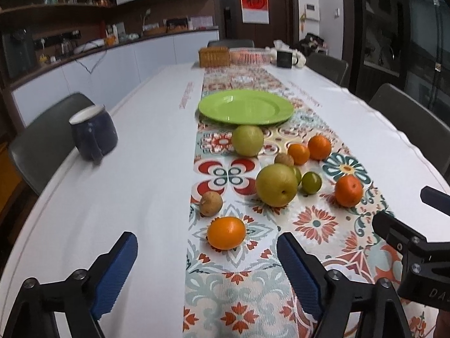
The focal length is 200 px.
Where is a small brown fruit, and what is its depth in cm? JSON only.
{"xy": [211, 202], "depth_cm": 21.3}
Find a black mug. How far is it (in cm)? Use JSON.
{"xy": [95, 136], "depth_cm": 31.4}
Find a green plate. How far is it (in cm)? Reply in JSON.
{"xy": [237, 106], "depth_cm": 44.8}
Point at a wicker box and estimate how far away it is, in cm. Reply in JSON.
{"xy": [209, 56], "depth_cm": 86.3}
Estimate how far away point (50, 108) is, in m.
0.40
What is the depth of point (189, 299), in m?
0.16
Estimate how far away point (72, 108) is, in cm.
46.2
